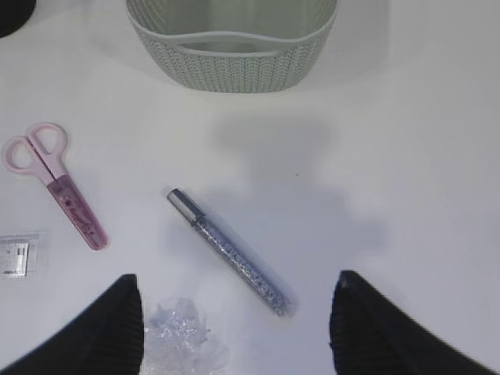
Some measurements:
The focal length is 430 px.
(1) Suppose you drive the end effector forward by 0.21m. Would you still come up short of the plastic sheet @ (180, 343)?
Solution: no
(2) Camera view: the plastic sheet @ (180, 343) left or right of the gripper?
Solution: left
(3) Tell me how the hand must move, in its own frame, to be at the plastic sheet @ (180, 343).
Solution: left 0.038m / down 0.159m / forward 0.147m
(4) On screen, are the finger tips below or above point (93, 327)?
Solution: above
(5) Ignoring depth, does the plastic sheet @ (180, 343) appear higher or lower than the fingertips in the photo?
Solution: lower
